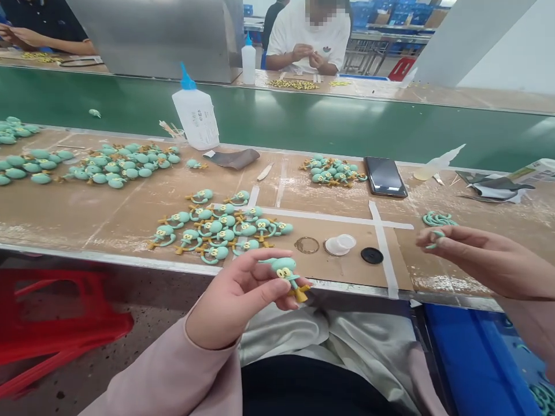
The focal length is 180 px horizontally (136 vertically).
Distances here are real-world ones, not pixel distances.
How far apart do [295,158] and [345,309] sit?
486mm

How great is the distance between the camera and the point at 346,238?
0.944ft

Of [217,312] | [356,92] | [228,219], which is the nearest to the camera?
[217,312]

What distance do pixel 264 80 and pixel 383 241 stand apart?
3.643ft

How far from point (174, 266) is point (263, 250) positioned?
0.183 meters

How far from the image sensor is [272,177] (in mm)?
426

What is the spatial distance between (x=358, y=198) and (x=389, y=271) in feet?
0.645

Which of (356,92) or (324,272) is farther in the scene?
(356,92)

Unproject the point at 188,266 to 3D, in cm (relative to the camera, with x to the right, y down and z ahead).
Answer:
(-13.9, 12.2, 28.0)

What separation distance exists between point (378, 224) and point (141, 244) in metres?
0.426

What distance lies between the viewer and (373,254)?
1.046 ft

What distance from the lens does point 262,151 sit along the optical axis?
0.507 meters

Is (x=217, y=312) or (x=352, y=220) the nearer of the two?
(x=217, y=312)

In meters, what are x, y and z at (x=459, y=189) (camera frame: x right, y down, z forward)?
(0.436, -0.059, 0.463)

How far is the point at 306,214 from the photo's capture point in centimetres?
35.9

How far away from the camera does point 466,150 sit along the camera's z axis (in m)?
1.599

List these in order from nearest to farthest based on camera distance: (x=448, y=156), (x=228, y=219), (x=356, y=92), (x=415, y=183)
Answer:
1. (x=228, y=219)
2. (x=448, y=156)
3. (x=415, y=183)
4. (x=356, y=92)

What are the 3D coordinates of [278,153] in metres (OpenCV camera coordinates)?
(0.001, -0.194, 0.496)

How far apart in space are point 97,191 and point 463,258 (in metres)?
0.616

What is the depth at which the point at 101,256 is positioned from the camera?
11.00 inches

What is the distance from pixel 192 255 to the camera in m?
0.291

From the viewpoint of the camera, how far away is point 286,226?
1.049 ft
